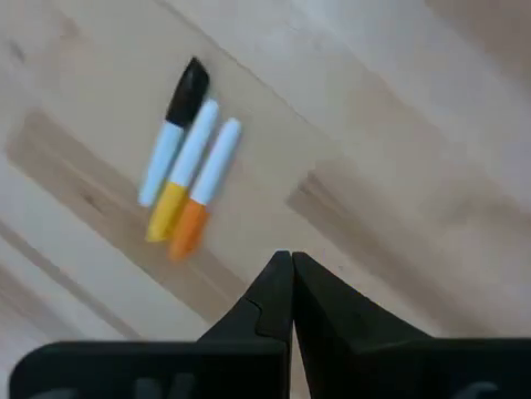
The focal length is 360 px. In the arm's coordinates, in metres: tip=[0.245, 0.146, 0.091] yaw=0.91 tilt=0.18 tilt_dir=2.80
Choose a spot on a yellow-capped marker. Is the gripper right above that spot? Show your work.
Yellow-capped marker: at (174, 195)
Spot straight below the gripper: (284, 199)
Offset right in the picture ≈ -0.062 m
Offset up in the picture ≈ 0.004 m
Picture right, in the arm's axes = (cos(yaw), sin(yaw)) = (cos(0.91), sin(0.91)) = (0.614, 0.790)
Picture up, in the arm's axes = (-sin(yaw), cos(yaw)) = (-0.790, 0.614)
Move = offset right × picture right + offset up × picture up = -0.062 × (0.614, 0.790) + 0.004 × (-0.790, 0.614) = (-0.041, -0.047) m
Goal = tip + move = (0.245, 0.146) + (-0.041, -0.047) = (0.204, 0.099) m
Length of the move = √((-0.041)² + (-0.047)²) = 0.062 m
Lined up (within 0.02 m)? 0.062 ≥ 0.02, so no
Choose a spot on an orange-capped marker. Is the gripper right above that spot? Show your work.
Orange-capped marker: at (194, 215)
Spot straight below the gripper: (284, 199)
Offset right in the picture ≈ -0.051 m
Offset up in the picture ≈ -0.008 m
Picture right, in the arm's axes = (cos(yaw), sin(yaw)) = (cos(0.91), sin(0.91)) = (0.614, 0.790)
Picture up, in the arm's axes = (-sin(yaw), cos(yaw)) = (-0.790, 0.614)
Move = offset right × picture right + offset up × picture up = -0.051 × (0.614, 0.790) + (-0.008) × (-0.790, 0.614) = (-0.025, -0.045) m
Goal = tip + move = (0.245, 0.146) + (-0.025, -0.045) = (0.220, 0.101) m
Length of the move = √((-0.025)² + (-0.045)²) = 0.051 m
Lined up (within 0.02 m)? 0.051 ≥ 0.02, so no
